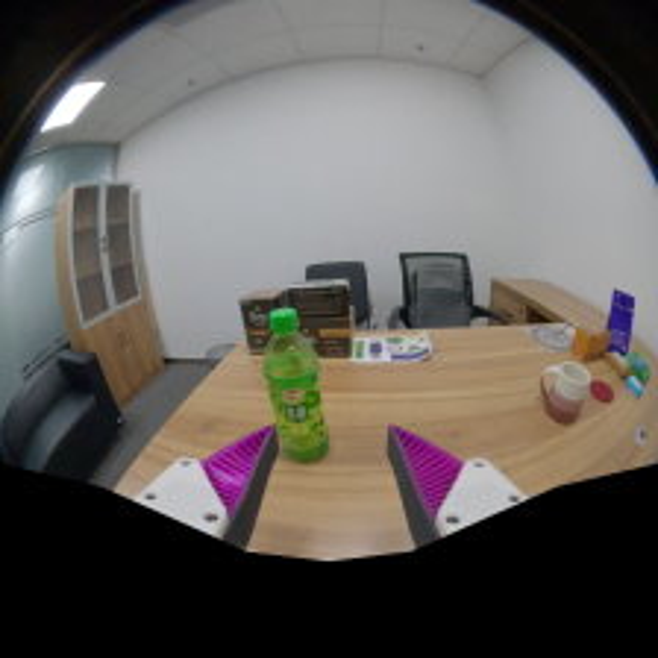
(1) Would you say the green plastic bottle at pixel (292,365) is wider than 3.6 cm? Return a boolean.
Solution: true
